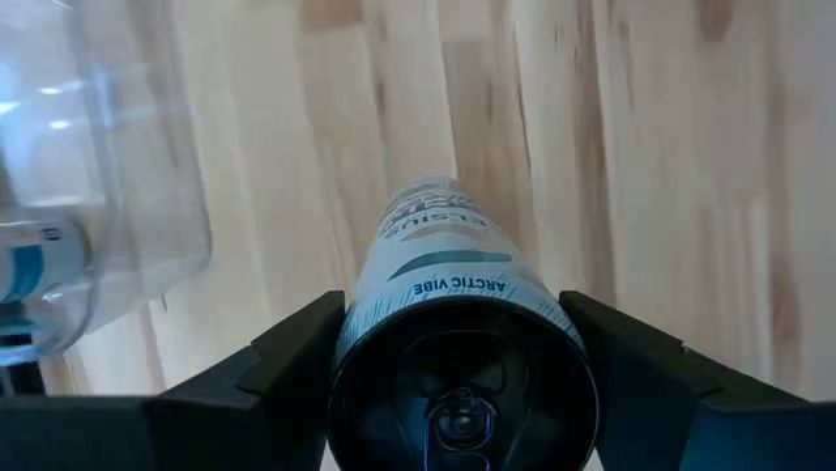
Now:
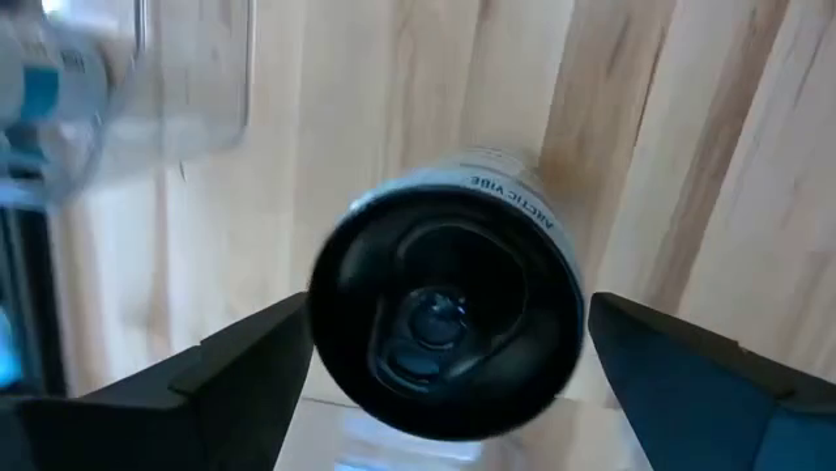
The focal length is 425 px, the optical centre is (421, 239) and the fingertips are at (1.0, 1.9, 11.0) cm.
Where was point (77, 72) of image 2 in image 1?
[57, 243]
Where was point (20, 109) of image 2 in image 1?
[11, 287]
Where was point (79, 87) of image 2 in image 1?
[60, 254]
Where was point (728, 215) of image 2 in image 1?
[621, 202]
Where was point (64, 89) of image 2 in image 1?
[48, 260]
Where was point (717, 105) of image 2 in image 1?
[578, 127]
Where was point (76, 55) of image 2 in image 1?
[53, 229]
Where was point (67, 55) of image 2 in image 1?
[45, 231]
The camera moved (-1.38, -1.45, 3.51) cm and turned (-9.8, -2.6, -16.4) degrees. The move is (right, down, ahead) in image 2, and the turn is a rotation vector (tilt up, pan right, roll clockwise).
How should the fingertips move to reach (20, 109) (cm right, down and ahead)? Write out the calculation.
In image 1: (11, 287)
Lens distortion: small
Corrected for the turn = (11, 287) rotated by (9.8, 2.6, 16.4) degrees = (53, 102)
Parallax in x = 53 − 20 = 33 px
Pixels from centre = 53 − 421 = -368 px
Depth = (focal length × move right − pixels from centre × move ahead) ÷ parallax = (425 × (-1.38) − (-368) × 3.51) ÷ 33 = (-586.5 − (-1291.68)) ÷ 33 = 705.18 ÷ 33 = 21.4 cm
Right of the camera ≈ -20.5 cm
Down from the camera ≈ -6.6 cm
From the fingertips = (right, down, depth) − fingertips = (-20.5, -6.6, 21.4) − (1.0, 1.9, 11.0) = (-21.5, -8.5, 10.4) cm
Is that point where the fingertips would close? no
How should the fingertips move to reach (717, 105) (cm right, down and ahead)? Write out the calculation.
In image 1: (578, 127)
Lens distortion: small
Corrected for the turn = (578, 127) rotated by (9.8, 2.6, 16.4) degrees = (647, 100)
Parallax in x = 647 − 717 = -70 px
Pixels from centre = 647 − 421 = 226 px
Depth = (focal length × move right − pixels from centre × move ahead) ÷ parallax = (425 × (-1.38) − 226 × 3.51) ÷ (-70) = (-586.5 − 793.26) ÷ (-70) = -1379.76 ÷ (-70) = 19.7 cm
Right of the camera ≈ 14.0 cm
Down from the camera ≈ -6.3 cm
From the fingertips = (right, down, depth) − fingertips = (14.0, -6.3, 19.7) − (1.0, 1.9, 11.0) = (13.0, -8.2, 8.7) cm
Is that point where the fingertips would close? no
